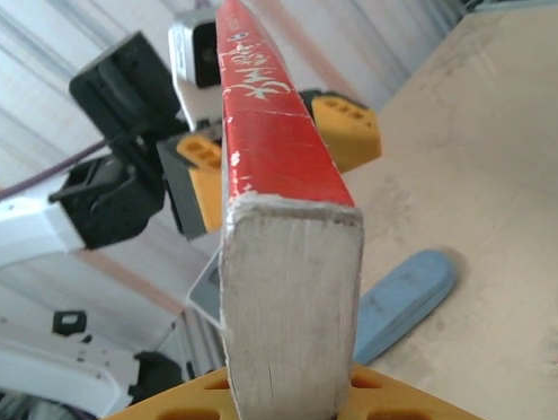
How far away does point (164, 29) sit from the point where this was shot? about 67 centimetres
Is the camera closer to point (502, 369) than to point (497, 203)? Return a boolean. true
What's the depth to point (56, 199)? about 33 centimetres
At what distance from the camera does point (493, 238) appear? about 46 centimetres
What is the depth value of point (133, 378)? about 51 centimetres
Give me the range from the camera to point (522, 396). about 35 centimetres
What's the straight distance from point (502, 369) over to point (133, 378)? about 39 centimetres
